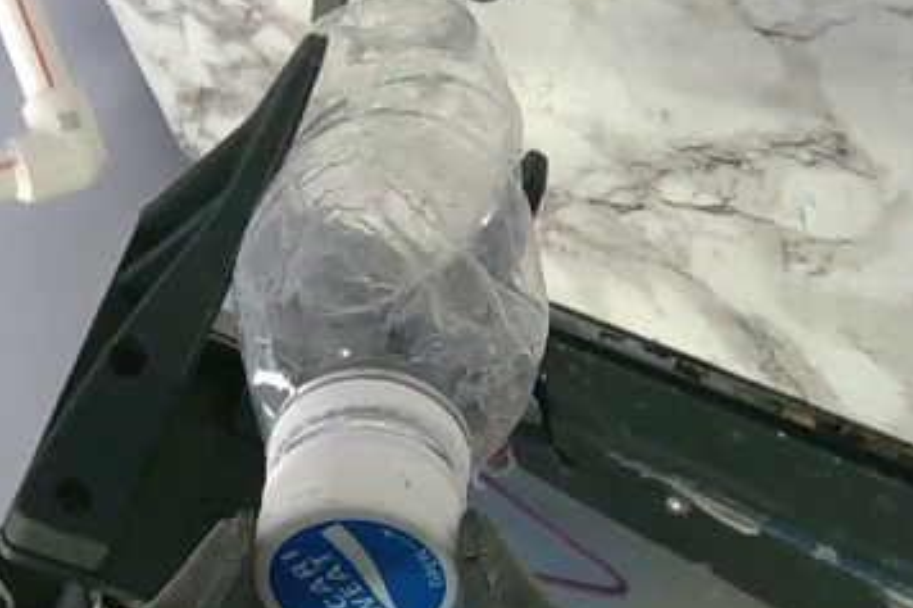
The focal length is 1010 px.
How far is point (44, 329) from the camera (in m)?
0.746
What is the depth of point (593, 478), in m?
0.552
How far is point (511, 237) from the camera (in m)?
0.173
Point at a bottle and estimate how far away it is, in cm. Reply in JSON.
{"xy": [391, 298], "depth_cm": 16.4}
